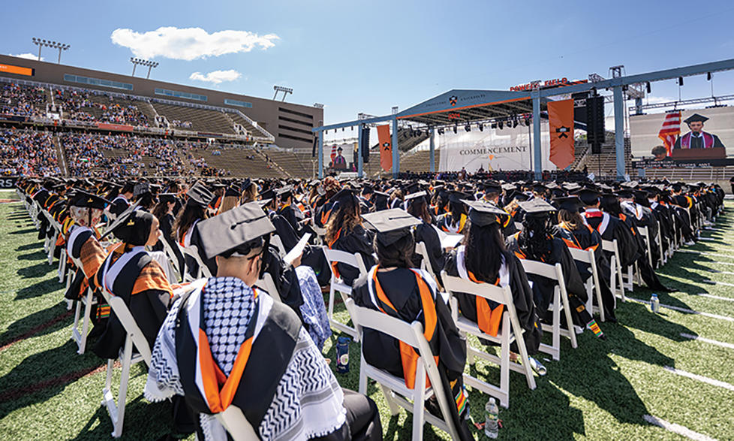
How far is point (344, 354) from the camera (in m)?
3.13
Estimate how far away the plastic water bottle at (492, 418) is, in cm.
236.9
